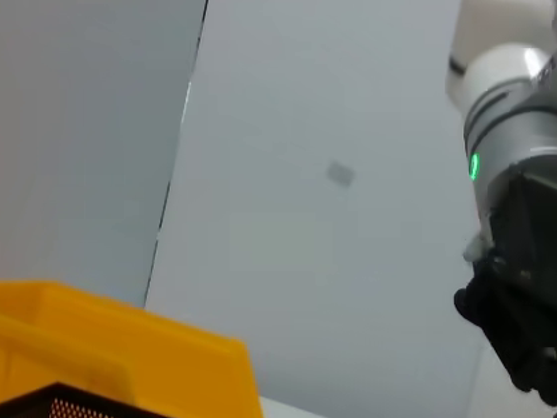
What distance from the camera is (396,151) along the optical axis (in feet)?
3.150

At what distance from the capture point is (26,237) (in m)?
0.725

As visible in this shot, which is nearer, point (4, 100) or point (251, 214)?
point (4, 100)

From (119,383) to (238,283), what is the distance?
0.539 meters

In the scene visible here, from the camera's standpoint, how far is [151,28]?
862 millimetres

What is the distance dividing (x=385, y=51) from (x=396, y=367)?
0.369m

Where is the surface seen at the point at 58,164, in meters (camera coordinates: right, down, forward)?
(-0.205, -0.041, 0.749)

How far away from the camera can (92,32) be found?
0.761 meters

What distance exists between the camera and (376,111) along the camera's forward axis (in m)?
0.961

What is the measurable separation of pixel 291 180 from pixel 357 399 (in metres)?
0.271

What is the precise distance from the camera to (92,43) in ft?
2.507

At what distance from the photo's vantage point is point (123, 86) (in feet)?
2.728

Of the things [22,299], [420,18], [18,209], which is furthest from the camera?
[420,18]

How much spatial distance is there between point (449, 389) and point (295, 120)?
0.362m

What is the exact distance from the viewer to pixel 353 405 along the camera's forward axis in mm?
965

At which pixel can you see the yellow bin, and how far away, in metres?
[98, 361], 0.441 metres

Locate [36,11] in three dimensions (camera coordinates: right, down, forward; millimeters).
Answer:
(-201, -165, 677)

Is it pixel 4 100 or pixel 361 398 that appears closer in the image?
pixel 4 100
